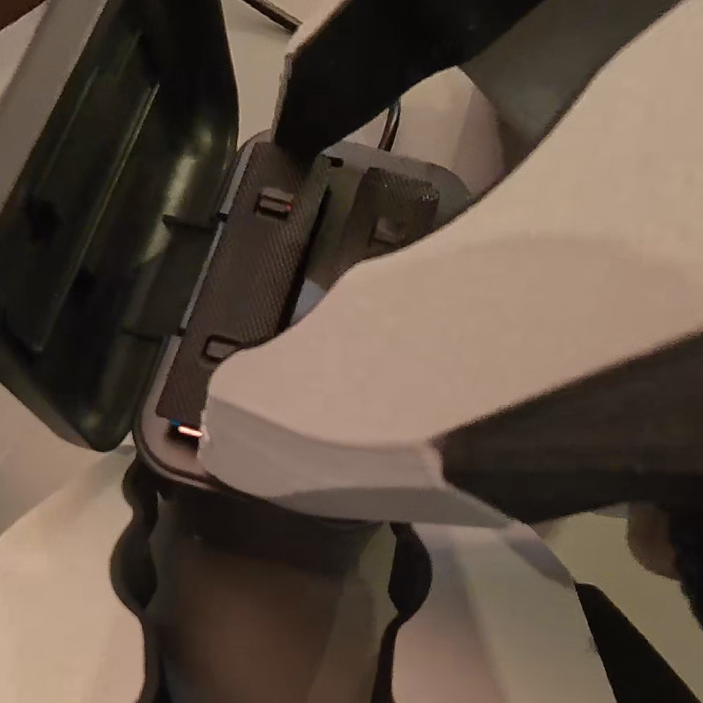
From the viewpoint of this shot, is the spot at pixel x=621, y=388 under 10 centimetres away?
yes
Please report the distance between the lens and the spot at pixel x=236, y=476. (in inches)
3
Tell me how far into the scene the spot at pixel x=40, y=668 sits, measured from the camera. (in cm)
7
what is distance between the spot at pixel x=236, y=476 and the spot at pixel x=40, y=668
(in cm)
3
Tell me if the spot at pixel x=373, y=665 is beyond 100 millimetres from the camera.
yes
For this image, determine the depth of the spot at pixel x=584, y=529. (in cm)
16
